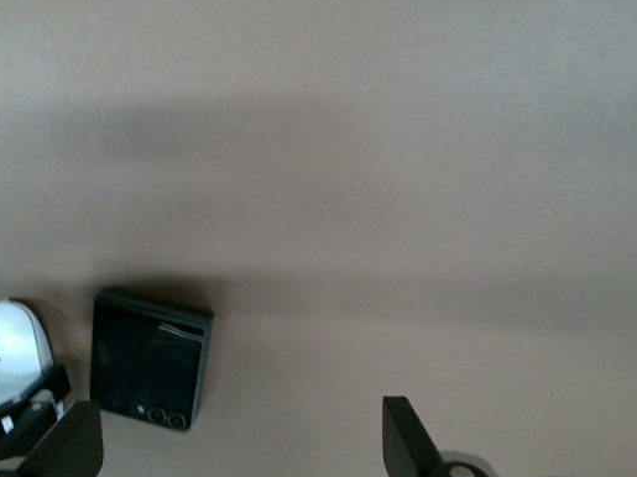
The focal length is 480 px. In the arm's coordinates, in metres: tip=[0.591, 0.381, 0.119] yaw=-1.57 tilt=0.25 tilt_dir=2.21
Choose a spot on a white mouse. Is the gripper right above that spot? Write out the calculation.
White mouse: at (3, 341)
Spot straight below the gripper: (293, 283)
Gap right in the image ≈ -0.182 m
Gap up in the image ≈ -0.041 m
Image right, in the arm's axes = (cos(yaw), sin(yaw)) = (cos(-1.57), sin(-1.57)) = (0.001, -1.000)
Image up, in the arm's axes = (-sin(yaw), cos(yaw)) = (1.000, 0.001)
Move = gap right × image right + gap up × image up = -0.182 × (0.001, -1.000) + (-0.041) × (1.000, 0.001) = (-0.041, 0.182) m
Target = tip + move = (0.591, 0.381) + (-0.041, 0.182) = (0.550, 0.563) m
Distance to move = √((-0.041)² + 0.182²) = 0.187 m
Lined up (within 0.02 m)? 0.187 ≥ 0.02, so no
